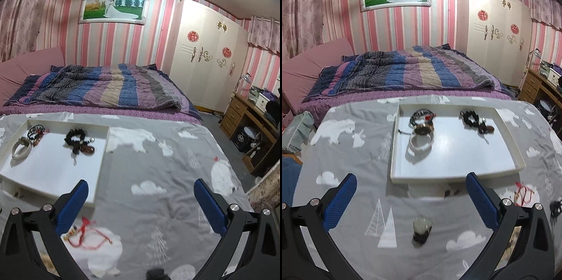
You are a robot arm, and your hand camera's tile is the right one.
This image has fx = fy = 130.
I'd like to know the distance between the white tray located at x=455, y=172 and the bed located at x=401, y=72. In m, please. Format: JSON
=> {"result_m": 1.192}
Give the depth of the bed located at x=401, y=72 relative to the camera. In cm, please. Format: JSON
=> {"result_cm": 119.0}
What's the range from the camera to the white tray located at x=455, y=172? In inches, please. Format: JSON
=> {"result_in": 11.5}
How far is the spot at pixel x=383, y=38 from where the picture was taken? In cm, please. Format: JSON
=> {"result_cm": 203.4}
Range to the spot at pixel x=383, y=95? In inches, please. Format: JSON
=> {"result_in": 39.9}
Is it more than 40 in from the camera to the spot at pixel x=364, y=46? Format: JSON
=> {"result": true}
